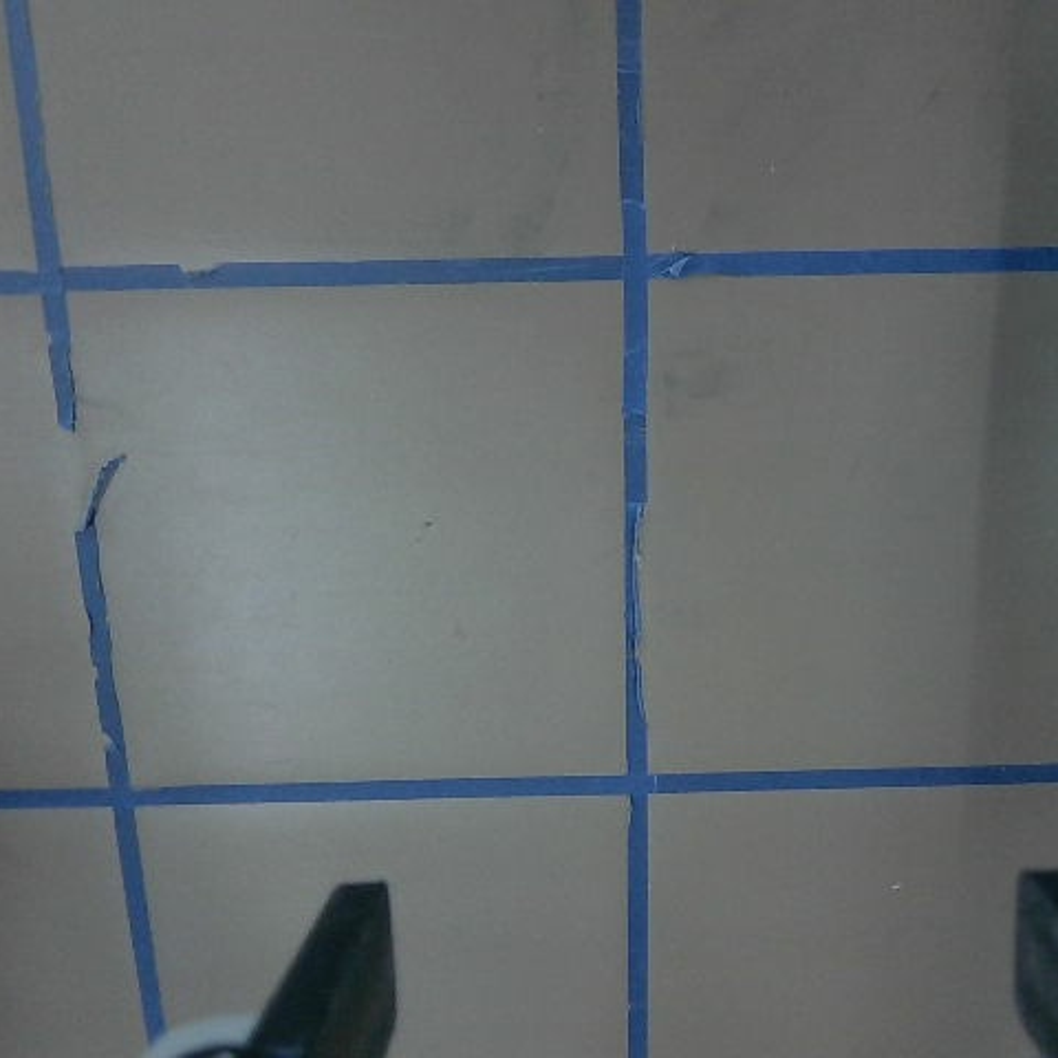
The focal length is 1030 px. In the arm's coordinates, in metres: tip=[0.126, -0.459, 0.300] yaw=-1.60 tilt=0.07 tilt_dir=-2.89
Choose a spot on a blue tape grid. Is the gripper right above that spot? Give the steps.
Blue tape grid: pixel (51, 281)
Going straight down, the gripper lands at: (637, 539)
Error right in the picture ~ -0.244 m
Error up in the picture ~ 0.119 m
Picture right, in the arm's axes = (cos(yaw), sin(yaw)) = (cos(-1.60), sin(-1.60)) = (-0.029, -1.000)
Picture up, in the arm's axes = (-sin(yaw), cos(yaw)) = (1.000, -0.029)
Move = error right * picture right + error up * picture up = -0.244 * (-0.029, -1.000) + 0.119 * (1.000, -0.029) = (0.126, 0.241) m
Goal = tip + move = (0.126, -0.459) + (0.126, 0.241) = (0.252, -0.218) m
Length of the move = sqrt(0.126**2 + 0.241**2) = 0.272 m
Lined up (within 0.02 m)? 0.272 >= 0.02, so no
